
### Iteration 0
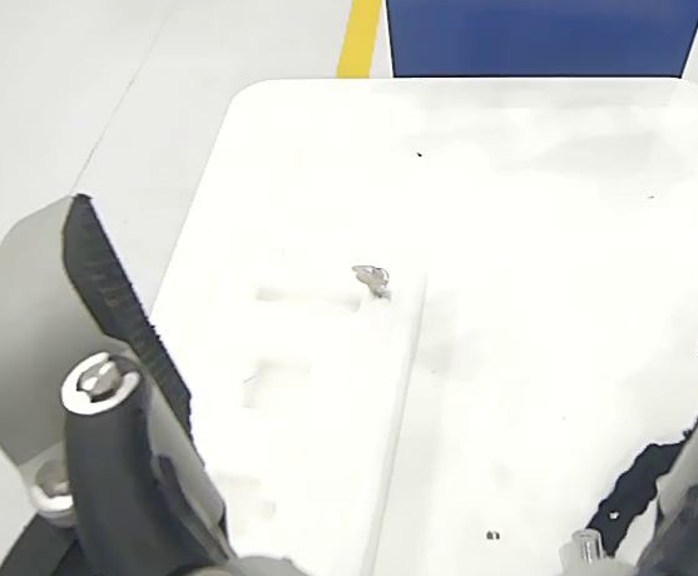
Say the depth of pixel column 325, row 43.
about 182.1 cm

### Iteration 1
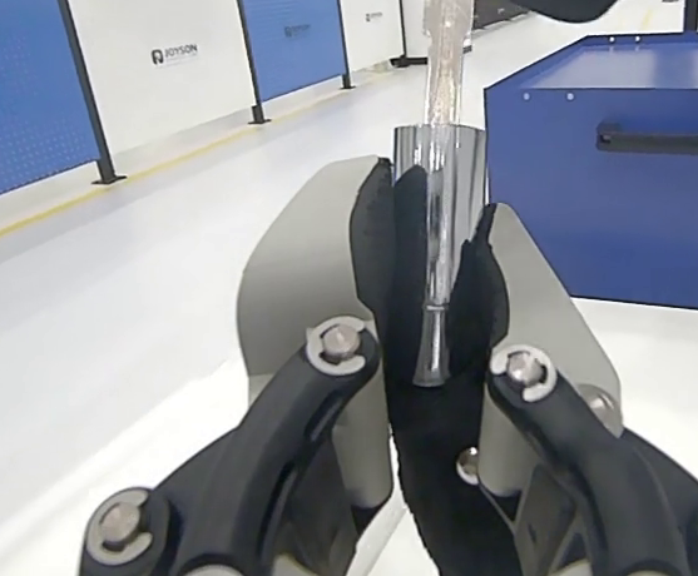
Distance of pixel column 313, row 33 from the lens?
about 506.5 cm
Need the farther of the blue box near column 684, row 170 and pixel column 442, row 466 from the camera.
the blue box near column 684, row 170
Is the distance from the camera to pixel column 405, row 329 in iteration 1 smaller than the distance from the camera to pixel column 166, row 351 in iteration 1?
yes
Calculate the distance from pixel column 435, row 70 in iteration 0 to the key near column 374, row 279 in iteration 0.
about 41.0 cm
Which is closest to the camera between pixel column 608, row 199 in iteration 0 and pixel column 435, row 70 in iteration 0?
pixel column 608, row 199 in iteration 0
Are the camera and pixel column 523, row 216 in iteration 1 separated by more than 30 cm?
yes
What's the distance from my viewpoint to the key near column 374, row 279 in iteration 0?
about 52.9 cm
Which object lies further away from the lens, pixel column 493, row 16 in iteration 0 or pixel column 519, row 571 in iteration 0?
pixel column 493, row 16 in iteration 0
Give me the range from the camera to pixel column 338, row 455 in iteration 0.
about 45.3 cm
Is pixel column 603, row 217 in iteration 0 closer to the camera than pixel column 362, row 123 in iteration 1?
yes
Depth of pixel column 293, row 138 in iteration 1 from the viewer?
about 407.3 cm
